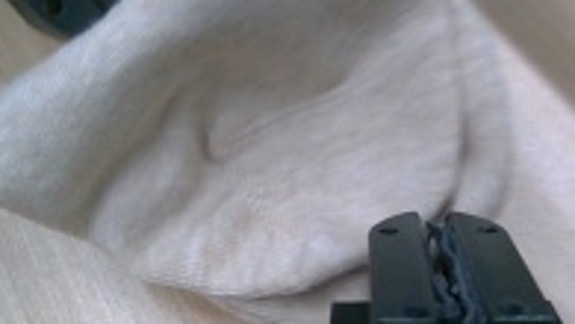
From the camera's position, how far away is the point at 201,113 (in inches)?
4.13

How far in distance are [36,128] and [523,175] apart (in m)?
0.09

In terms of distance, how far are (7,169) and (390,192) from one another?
56mm

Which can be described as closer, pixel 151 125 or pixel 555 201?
pixel 151 125

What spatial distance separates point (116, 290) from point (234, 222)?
0.138 feet

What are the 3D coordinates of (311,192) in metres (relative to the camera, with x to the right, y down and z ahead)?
(0.004, 0.005, 0.104)

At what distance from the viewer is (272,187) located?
0.348ft

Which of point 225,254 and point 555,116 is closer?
point 225,254

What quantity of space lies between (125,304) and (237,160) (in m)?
0.05

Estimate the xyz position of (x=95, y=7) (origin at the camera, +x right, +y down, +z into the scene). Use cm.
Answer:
(-2.8, -2.3, 10.3)

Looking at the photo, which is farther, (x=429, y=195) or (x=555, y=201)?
(x=555, y=201)

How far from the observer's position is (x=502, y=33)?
0.15 m

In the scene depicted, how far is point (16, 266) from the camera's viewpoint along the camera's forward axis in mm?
143

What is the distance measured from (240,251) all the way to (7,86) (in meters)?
0.04

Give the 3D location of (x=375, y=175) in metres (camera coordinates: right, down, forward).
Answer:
(0.014, 0.002, 0.101)

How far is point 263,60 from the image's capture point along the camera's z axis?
0.337 ft

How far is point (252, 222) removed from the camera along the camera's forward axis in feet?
0.35

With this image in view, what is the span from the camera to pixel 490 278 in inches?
2.80

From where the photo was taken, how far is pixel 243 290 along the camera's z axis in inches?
4.19

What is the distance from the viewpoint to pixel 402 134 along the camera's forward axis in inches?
3.97
